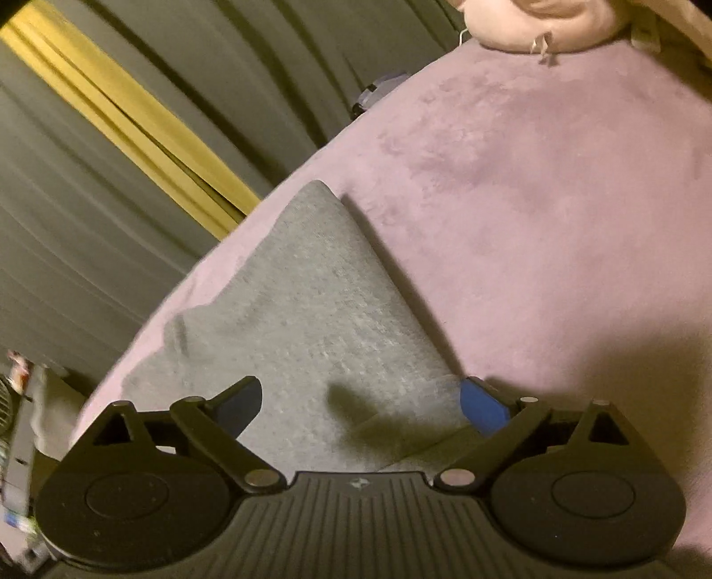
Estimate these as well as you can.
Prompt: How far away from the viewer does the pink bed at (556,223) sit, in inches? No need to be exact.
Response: The depth is 7 inches.

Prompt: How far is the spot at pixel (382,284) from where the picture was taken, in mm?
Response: I'd say 216 millimetres.

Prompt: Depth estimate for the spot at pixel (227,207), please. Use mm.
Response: It's about 1071 millimetres away.

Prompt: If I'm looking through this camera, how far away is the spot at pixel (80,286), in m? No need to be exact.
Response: 0.97 metres or so.

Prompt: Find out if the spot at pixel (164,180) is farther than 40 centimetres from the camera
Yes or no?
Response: Yes

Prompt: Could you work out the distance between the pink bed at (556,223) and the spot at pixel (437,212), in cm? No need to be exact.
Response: Best guess: 10 centimetres.

